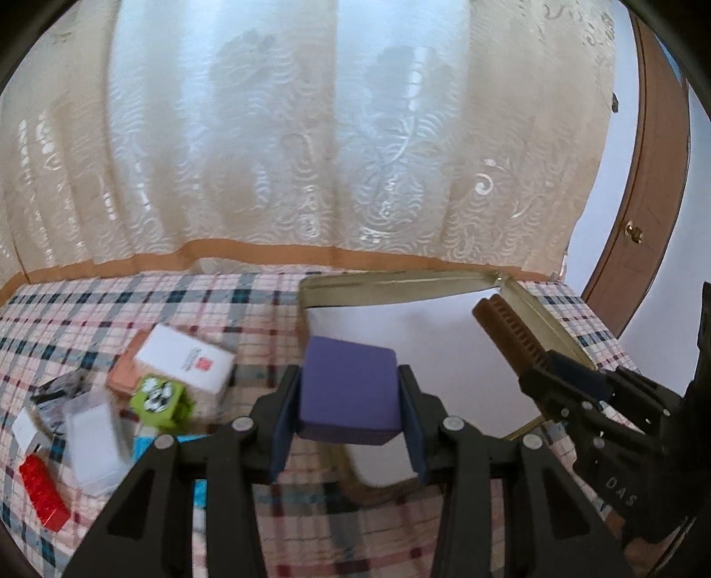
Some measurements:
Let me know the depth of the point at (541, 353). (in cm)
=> 14.0 centimeters
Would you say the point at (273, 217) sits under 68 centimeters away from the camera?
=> yes
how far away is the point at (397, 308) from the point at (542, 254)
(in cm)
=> 32.4 centimeters
